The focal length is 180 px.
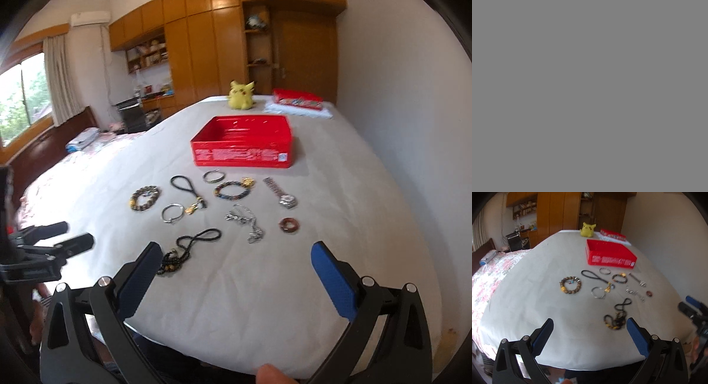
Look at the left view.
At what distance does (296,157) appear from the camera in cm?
45.8

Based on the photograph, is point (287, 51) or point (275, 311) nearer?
point (275, 311)

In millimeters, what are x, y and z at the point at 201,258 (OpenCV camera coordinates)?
(-53, 95, 252)

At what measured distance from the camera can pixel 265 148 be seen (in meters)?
0.397

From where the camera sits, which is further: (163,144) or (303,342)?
(163,144)

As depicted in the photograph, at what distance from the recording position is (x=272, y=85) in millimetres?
2250

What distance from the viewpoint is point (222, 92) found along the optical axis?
2.175 meters

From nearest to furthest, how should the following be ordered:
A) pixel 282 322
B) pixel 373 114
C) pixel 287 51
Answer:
pixel 282 322 < pixel 373 114 < pixel 287 51

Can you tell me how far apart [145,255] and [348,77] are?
2629mm

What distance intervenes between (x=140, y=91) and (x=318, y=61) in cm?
315.7

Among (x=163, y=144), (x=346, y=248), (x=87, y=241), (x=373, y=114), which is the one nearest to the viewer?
(x=87, y=241)

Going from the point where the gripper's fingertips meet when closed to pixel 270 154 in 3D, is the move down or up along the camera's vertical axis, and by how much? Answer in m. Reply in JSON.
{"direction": "up", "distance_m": 0.126}

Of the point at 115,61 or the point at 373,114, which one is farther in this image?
the point at 115,61

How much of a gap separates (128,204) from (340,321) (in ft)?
1.469

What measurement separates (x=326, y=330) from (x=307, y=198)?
24.4 centimetres

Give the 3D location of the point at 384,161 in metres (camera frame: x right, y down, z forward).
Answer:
(1.181, -0.258, 1.071)

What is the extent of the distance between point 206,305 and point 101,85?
134.16 inches

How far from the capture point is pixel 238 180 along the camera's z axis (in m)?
0.397

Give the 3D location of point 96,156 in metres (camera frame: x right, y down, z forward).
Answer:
(-1.532, -0.405, 1.510)

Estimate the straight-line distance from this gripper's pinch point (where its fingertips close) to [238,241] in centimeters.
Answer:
14.7

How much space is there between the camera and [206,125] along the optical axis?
526 millimetres

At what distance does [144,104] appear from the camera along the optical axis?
2.461 m

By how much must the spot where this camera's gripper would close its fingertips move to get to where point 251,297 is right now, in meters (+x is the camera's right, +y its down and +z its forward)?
(0.017, 0.094, 0.072)

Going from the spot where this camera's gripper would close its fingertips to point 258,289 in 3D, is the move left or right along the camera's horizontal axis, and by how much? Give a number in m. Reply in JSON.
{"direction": "right", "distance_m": 0.026}

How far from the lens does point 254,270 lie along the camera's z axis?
0.231m

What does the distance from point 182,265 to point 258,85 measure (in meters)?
2.620

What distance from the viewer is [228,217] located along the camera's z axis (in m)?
0.313
